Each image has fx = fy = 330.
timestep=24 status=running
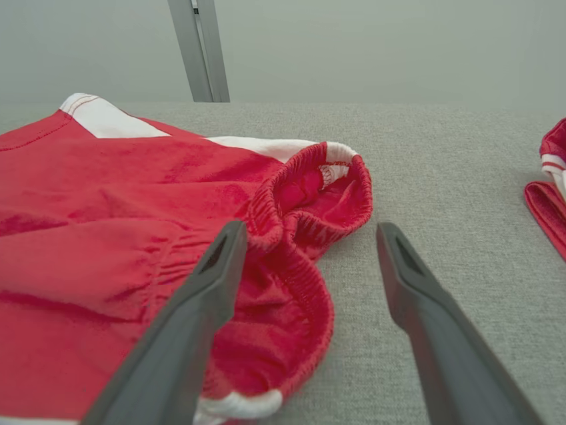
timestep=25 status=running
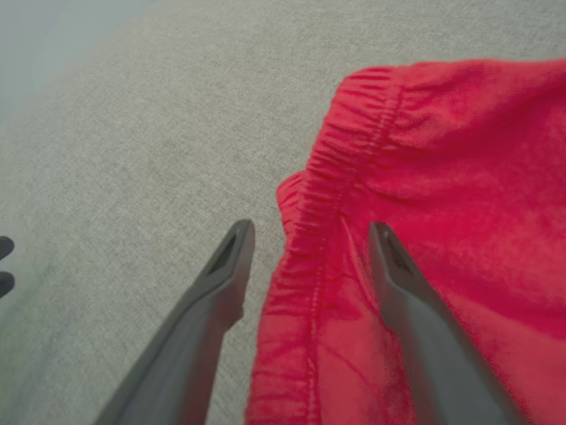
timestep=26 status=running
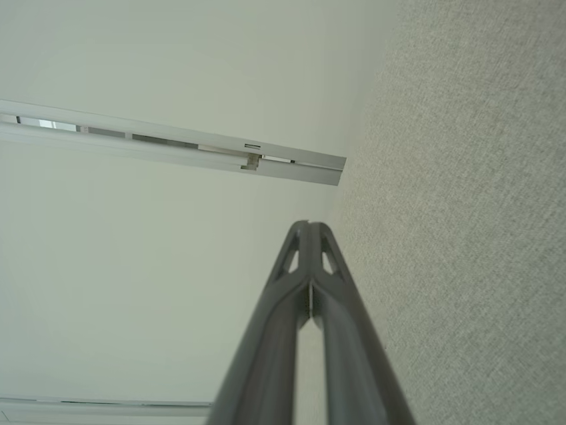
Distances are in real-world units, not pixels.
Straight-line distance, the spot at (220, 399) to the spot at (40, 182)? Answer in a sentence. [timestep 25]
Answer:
The segment joining the spot at (220, 399) and the spot at (40, 182) has a length of 0.230m.
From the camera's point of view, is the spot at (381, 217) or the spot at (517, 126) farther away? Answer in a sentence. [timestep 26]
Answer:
Ranking the spot at (517, 126) and the spot at (381, 217) by depth, the farther comes out as the spot at (381, 217).
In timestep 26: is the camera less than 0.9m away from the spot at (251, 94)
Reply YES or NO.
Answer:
YES
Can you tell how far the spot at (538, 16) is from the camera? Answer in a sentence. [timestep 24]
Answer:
Along the camera's viewing axis, the spot at (538, 16) is 0.513m out.
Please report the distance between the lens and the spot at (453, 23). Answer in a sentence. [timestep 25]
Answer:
The z-distance from the camera to the spot at (453, 23) is 0.187m.
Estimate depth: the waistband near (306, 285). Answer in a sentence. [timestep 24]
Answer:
The distance between the lens and the waistband near (306, 285) is 0.152m.
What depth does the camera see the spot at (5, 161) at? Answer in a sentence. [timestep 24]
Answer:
In camera coordinates, the spot at (5, 161) has a depth of 0.238m.
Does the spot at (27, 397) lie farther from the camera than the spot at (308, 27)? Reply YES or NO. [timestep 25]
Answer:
NO
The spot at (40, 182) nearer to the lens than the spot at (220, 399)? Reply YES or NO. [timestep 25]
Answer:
NO
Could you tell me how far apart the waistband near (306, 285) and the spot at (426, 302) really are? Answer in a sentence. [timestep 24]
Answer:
A straight line from the waistband near (306, 285) to the spot at (426, 302) would be 0.082m long.
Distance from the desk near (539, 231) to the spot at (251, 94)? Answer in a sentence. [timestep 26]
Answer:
distance from the spot at (251, 94) to the desk near (539, 231) is roughly 0.569m
